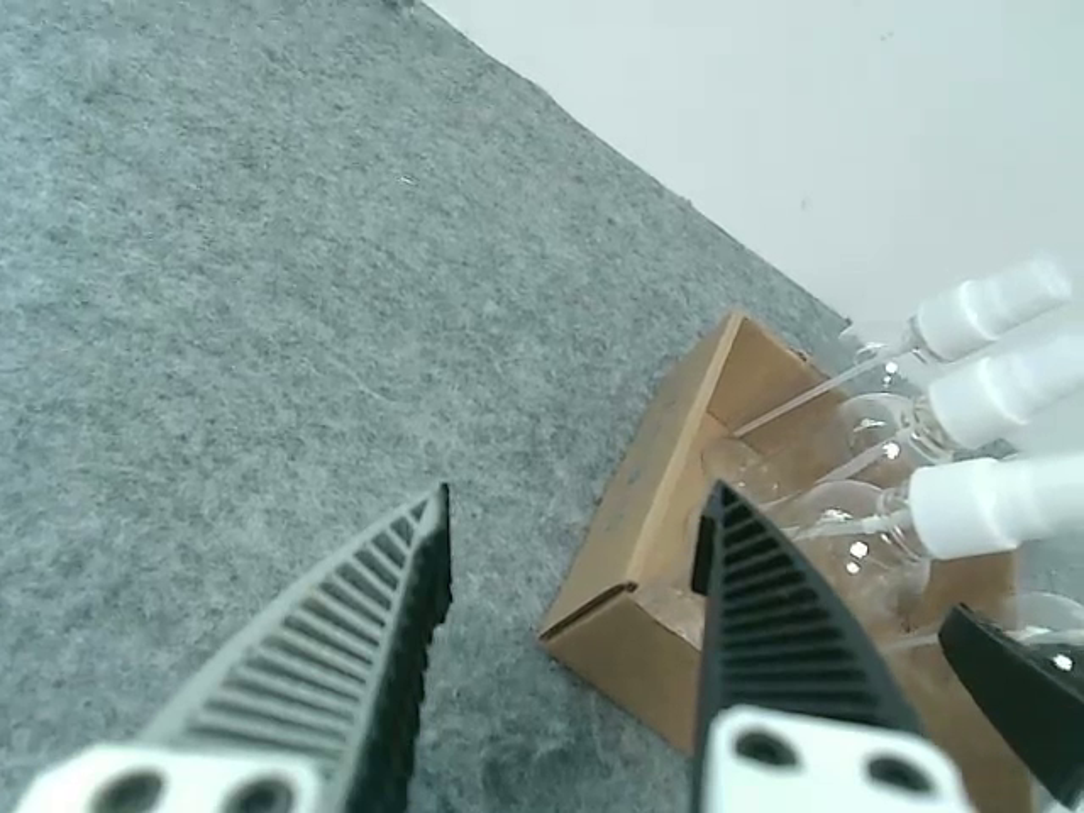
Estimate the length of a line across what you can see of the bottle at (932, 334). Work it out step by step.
Actual size ≈ 12.9 cm
Endpoints: (734, 433), (1063, 269)
Size in pixels = √((1063 − 734)² + (433 − 269)²) = 368 px
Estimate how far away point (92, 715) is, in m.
0.175
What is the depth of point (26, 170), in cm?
24.3
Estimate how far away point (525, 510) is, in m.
0.255
